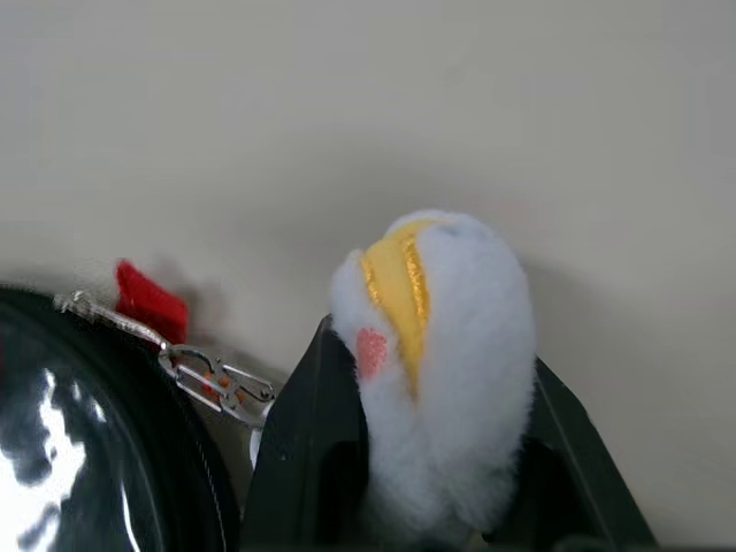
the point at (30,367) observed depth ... 10.0 centimetres
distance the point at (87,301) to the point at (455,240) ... 9.5 centimetres
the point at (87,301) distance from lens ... 11.3 centimetres
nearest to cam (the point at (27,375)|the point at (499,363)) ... The point at (499,363)
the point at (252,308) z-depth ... 11.2 centimetres
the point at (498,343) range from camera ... 6.1 centimetres
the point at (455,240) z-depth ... 6.7 centimetres
